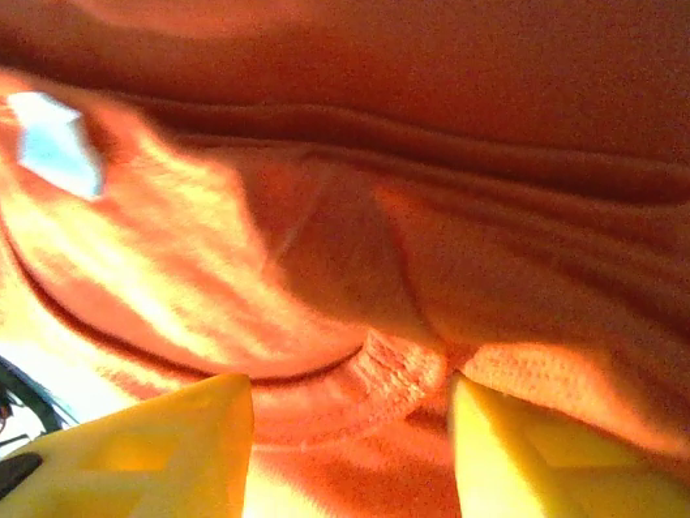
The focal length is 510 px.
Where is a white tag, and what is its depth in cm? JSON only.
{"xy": [55, 141], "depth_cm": 10.0}
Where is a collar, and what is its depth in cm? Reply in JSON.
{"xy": [378, 368], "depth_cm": 9.4}
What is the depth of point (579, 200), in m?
0.07
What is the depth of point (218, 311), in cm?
10.4
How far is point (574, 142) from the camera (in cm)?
7.1
